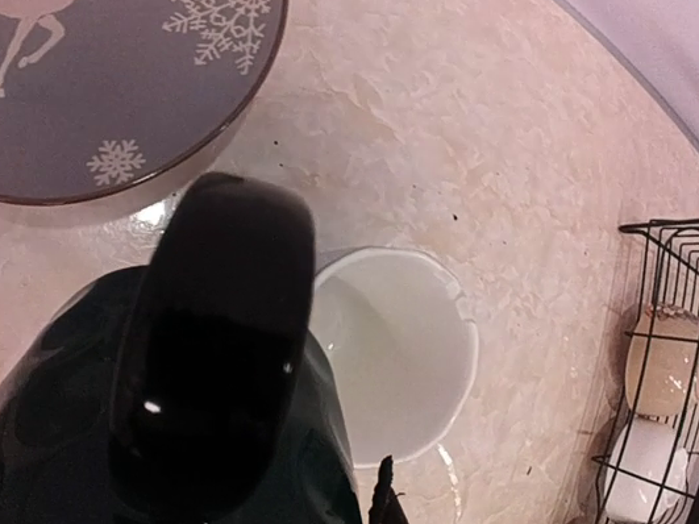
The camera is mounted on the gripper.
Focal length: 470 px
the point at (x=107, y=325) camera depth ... 3.3 inches
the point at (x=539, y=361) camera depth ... 13.8 inches
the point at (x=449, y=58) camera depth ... 12.3 inches
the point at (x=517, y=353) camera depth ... 13.3 inches
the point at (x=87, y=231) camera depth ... 8.6 inches
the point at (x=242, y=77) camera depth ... 8.0 inches
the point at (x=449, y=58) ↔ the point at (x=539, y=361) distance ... 9.6 inches
